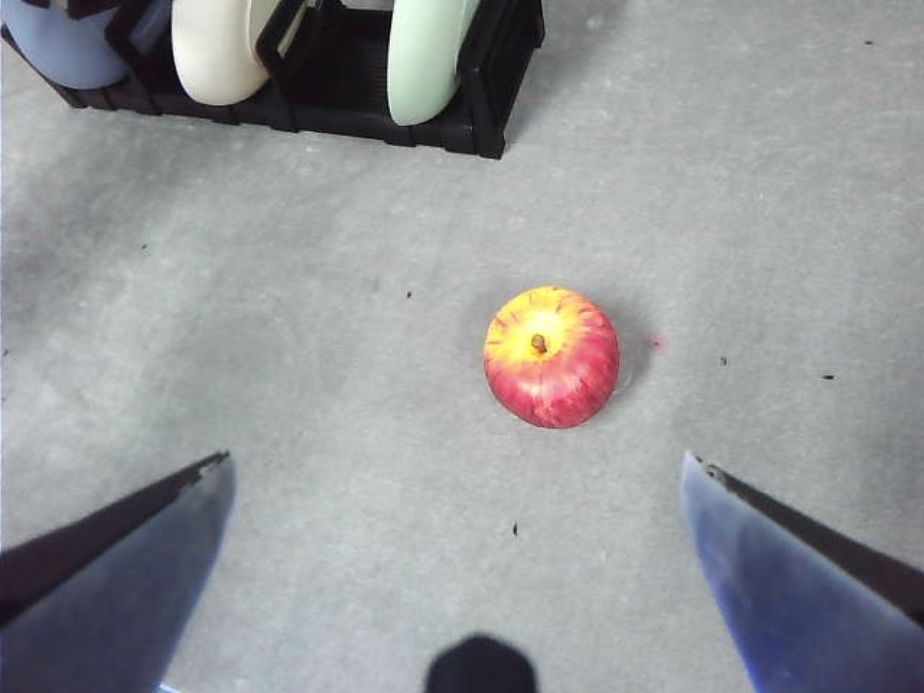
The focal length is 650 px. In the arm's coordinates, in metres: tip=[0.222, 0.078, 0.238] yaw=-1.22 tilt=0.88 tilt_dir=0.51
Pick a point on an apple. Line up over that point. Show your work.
Apple: at (550, 342)
Where the gripper would land: (552, 606)
Gap right in the picture ≈ 0.009 m
Gap up in the picture ≈ 0.116 m
Picture right, in the arm's axes = (cos(yaw), sin(yaw)) = (cos(-1.22), sin(-1.22)) = (0.344, -0.939)
Picture up, in the arm's axes = (-sin(yaw), cos(yaw)) = (0.939, 0.344)
Move = gap right × picture right + gap up × picture up = 0.009 × (0.344, -0.939) + 0.116 × (0.939, 0.344) = (0.112, 0.031) m
Target = tip + move = (0.222, 0.078) + (0.112, 0.031) = (0.334, 0.109) m
Length of the move = √(0.112² + 0.031²) = 0.116 m
Lined up before moving (within 0.02 m)? 0.116 ≥ 0.02, so no
